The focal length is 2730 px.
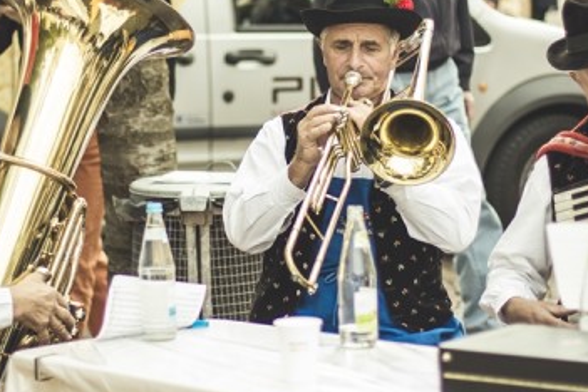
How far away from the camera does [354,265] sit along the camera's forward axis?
615cm

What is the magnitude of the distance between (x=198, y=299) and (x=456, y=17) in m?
4.85

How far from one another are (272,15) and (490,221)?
285 cm

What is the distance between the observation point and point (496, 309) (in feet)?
22.7

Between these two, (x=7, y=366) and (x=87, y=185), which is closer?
(x=7, y=366)

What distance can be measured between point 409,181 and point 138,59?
1.28 meters

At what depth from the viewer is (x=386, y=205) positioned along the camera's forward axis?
7.16 metres

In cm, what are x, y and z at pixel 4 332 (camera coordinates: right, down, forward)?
(-71, 33, 664)

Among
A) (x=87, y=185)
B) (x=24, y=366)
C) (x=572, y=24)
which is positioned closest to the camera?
(x=24, y=366)

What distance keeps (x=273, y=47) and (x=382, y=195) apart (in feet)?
20.3

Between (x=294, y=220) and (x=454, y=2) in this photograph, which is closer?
(x=294, y=220)

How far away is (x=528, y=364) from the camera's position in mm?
4795

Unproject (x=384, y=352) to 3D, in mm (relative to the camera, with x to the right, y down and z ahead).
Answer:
(194, 336, 5867)

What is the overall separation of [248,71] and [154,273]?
7054mm

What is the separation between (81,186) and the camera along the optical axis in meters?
10.2

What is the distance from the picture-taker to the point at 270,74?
13306mm

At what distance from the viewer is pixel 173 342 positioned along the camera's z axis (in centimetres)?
613

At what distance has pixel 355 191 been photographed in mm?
7222

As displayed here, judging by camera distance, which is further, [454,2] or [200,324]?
[454,2]

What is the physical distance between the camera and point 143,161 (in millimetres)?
9659

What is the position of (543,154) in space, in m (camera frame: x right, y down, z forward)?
(0.64, -0.11, 7.07)

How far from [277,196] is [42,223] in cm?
64

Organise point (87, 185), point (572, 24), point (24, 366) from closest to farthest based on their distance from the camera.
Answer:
1. point (24, 366)
2. point (572, 24)
3. point (87, 185)
